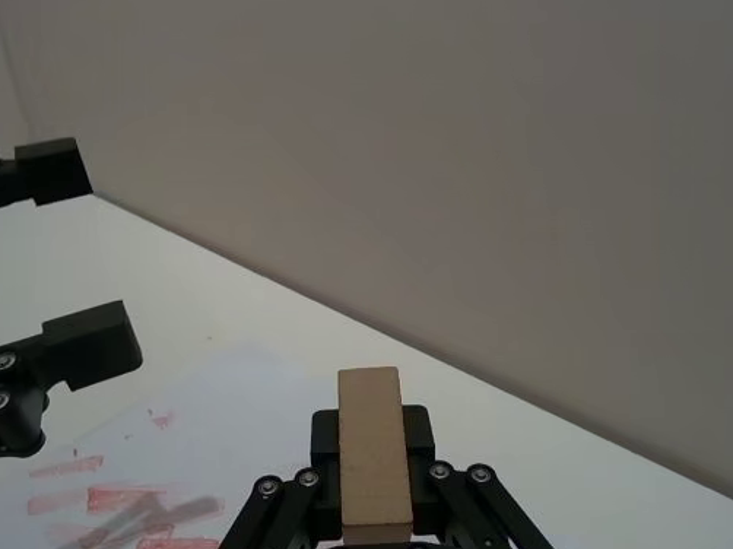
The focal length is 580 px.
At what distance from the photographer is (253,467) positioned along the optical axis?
1.102 feet

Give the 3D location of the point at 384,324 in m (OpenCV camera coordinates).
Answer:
(0.014, 0.040, 0.456)

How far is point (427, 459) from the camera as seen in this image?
0.491 feet

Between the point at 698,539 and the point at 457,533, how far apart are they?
0.828ft

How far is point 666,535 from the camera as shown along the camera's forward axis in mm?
310

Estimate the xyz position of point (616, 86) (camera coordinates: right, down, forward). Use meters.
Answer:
(0.130, -0.097, 0.298)

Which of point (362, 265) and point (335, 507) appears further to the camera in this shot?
point (362, 265)

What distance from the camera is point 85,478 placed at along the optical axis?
0.33 metres

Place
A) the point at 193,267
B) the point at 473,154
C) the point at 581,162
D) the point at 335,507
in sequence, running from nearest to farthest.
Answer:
the point at 335,507 → the point at 581,162 → the point at 473,154 → the point at 193,267

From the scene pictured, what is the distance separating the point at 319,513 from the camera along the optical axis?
139 mm

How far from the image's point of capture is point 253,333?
441 millimetres

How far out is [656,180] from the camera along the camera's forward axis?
303mm

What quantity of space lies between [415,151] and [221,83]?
7.38 inches

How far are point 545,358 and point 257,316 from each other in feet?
0.73

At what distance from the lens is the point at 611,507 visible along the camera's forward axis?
1.061ft

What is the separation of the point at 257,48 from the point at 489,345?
10.95 inches

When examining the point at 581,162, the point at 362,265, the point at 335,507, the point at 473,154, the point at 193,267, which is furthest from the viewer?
the point at 193,267

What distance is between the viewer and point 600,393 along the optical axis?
0.37 m

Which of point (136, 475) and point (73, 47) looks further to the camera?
point (73, 47)

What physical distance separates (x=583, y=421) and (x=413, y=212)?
0.18 meters

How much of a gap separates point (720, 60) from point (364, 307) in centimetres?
28.6

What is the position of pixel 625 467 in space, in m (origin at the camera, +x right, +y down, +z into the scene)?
(0.157, 0.118, 0.348)

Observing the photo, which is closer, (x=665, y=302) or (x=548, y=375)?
(x=665, y=302)
